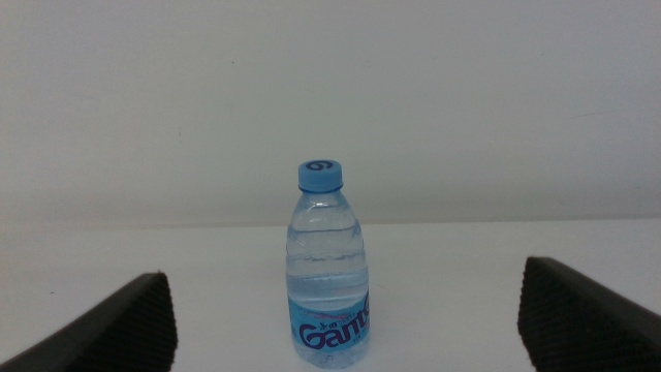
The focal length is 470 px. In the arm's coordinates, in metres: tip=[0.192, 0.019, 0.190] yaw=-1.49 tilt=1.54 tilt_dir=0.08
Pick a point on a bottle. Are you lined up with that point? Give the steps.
Bottle: pixel (326, 267)
Spot straight below the gripper: below the picture
Error right in the picture ≈ -0.007 m
Error up in the picture ≈ 0.190 m
Picture right, in the arm's axes = (cos(yaw), sin(yaw)) = (cos(-1.49), sin(-1.49)) = (0.081, -0.997)
Picture up, in the arm's axes = (-sin(yaw), cos(yaw)) = (0.997, 0.081)
Move = error right × picture right + error up × picture up = -0.007 × (0.081, -0.997) + 0.190 × (0.997, 0.081) = (0.189, 0.022) m
Goal = tip + move = (0.192, 0.019) + (0.189, 0.022) = (0.381, 0.041) m
Length of the move = √(0.189² + 0.022²) = 0.190 m
Lined up (within 0.02 m)? 0.190 ≥ 0.02, so no
